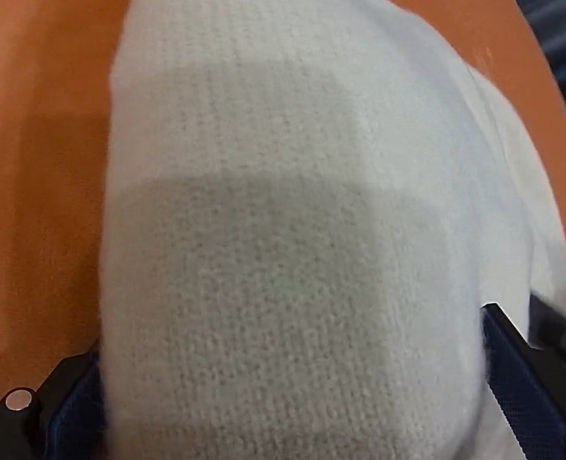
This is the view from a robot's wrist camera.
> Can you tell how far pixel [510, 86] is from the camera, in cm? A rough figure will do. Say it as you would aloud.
Forty-five centimetres.
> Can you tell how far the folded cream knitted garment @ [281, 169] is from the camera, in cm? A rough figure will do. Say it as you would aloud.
Eight centimetres.
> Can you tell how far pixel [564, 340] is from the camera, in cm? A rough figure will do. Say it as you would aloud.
Thirteen centimetres.
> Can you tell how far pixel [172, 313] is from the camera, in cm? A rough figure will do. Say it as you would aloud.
Seven centimetres.
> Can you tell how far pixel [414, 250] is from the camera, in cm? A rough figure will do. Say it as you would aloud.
Nine centimetres.
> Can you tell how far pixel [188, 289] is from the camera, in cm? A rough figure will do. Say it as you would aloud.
Seven centimetres.
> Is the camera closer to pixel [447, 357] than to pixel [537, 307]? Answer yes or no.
Yes.
